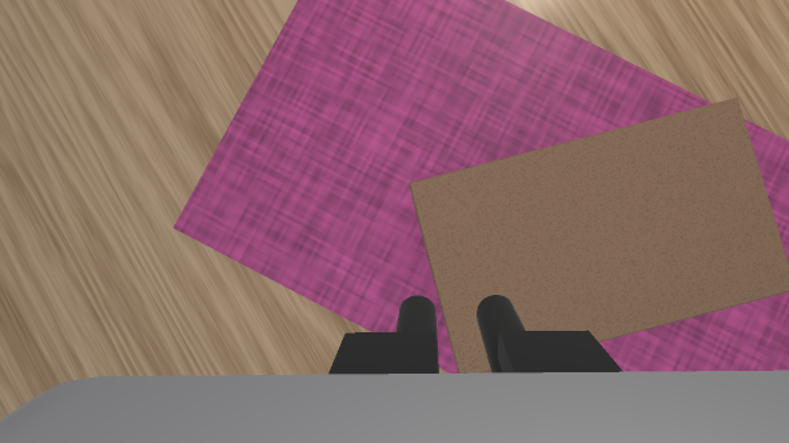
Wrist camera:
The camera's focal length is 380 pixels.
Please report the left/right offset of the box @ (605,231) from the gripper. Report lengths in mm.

81 millimetres to the right

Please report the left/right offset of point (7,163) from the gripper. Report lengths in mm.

335 millimetres to the left

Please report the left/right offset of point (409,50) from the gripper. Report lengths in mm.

24 millimetres to the left

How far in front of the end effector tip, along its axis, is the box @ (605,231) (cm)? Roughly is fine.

7 centimetres

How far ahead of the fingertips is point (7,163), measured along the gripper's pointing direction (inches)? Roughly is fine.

7 inches

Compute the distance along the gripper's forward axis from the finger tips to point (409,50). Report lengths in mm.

203 millimetres

